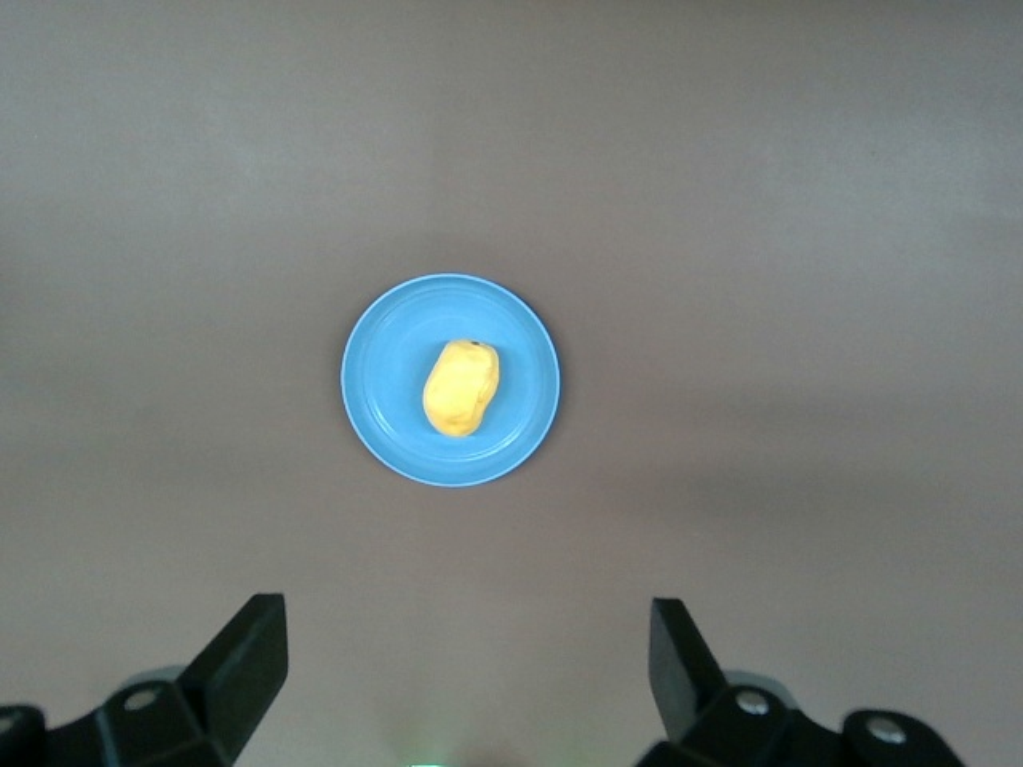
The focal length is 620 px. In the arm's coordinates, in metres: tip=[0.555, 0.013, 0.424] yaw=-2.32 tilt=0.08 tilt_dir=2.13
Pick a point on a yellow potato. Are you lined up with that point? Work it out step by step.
Yellow potato: pixel (459, 387)
Going straight down, the gripper lands at: (508, 363)
Offset right in the image ~ -0.042 m
Offset up in the image ~ -0.014 m
Image right, in the arm's axes = (cos(yaw), sin(yaw)) = (cos(-2.32), sin(-2.32)) = (-0.681, -0.732)
Image up, in the arm's axes = (-sin(yaw), cos(yaw)) = (0.732, -0.681)
Move = offset right * image right + offset up * image up = -0.042 * (-0.681, -0.732) + (-0.014) * (0.732, -0.681) = (0.018, 0.040) m
New position = tip + move = (0.555, 0.013) + (0.018, 0.040) = (0.573, 0.053) m
Distance to move = sqrt(0.018**2 + 0.040**2) = 0.044 m
Lined up (within 0.02 m)? 0.044 >= 0.02, so no
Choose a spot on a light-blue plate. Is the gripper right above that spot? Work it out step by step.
Light-blue plate: pixel (395, 342)
Going straight down, the gripper lands at: (508, 363)
Offset right in the image ~ -0.104 m
Offset up in the image ~ 0.019 m
Image right, in the arm's axes = (cos(yaw), sin(yaw)) = (cos(-2.32), sin(-2.32)) = (-0.681, -0.732)
Image up, in the arm's axes = (-sin(yaw), cos(yaw)) = (0.732, -0.681)
Move = offset right * image right + offset up * image up = -0.104 * (-0.681, -0.732) + 0.019 * (0.732, -0.681) = (0.085, 0.063) m
New position = tip + move = (0.555, 0.013) + (0.085, 0.063) = (0.640, 0.076) m
Distance to move = sqrt(0.085**2 + 0.063**2) = 0.106 m
Lined up (within 0.02 m)? 0.106 >= 0.02, so no
